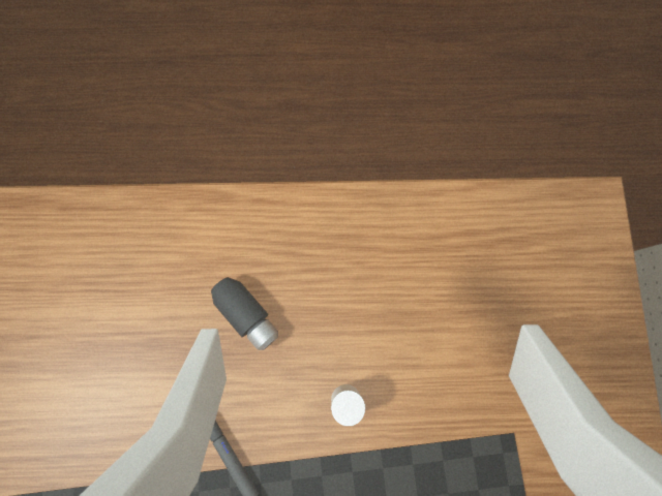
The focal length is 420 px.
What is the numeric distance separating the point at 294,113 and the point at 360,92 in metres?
0.21

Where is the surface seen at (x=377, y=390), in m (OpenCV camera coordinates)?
(0.027, 0.085, 0.252)

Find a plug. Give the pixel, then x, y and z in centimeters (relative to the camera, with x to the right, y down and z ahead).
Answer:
(243, 312), at (-5.0, 3.7, 24.0)

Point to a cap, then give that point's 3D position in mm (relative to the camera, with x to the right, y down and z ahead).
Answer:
(347, 405), at (8, 83, 222)

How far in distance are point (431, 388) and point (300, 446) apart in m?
0.08

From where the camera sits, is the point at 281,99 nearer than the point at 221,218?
No

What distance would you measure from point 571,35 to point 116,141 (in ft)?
4.63

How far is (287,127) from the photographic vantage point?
1239 mm

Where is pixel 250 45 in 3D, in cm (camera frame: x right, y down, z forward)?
(-24.5, -61.8, 129.2)

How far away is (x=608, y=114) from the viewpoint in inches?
49.41

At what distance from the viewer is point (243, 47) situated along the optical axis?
1.29m

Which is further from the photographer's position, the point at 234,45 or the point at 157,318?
the point at 234,45

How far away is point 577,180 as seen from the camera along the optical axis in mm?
279

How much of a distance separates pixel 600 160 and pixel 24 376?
1409 millimetres

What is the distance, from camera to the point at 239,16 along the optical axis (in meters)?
1.31

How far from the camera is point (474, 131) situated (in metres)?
1.24

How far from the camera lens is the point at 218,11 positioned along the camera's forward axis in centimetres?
131.5

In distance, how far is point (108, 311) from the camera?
0.26m

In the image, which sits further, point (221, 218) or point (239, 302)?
point (221, 218)
